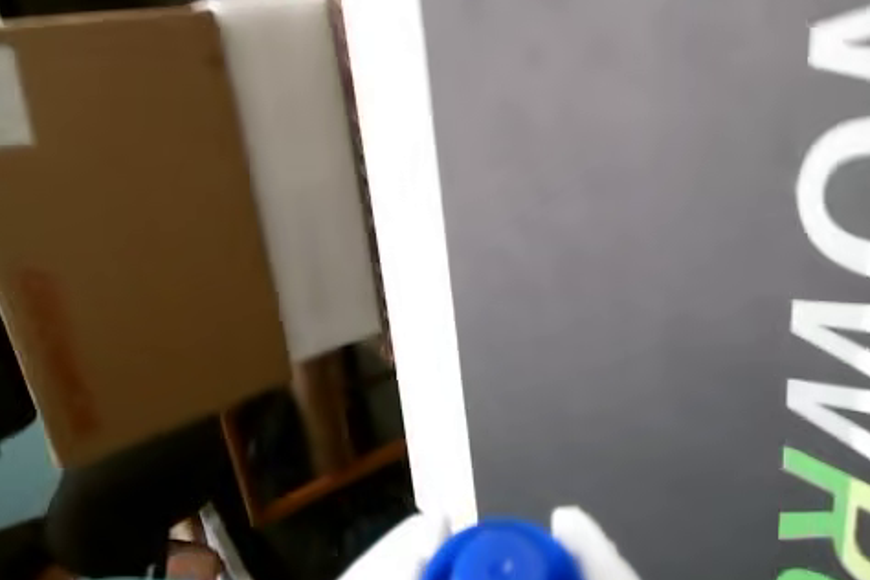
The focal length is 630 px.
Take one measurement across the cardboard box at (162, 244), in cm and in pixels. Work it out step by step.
Actual size ≈ 40.0 cm
Opposite edges: (120, 13), (195, 417)
Size in pixels = √((195 − 120)² + (417 − 13)²) = 411 px
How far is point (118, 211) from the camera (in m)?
0.580
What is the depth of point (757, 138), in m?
0.169
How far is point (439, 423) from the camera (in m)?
0.378
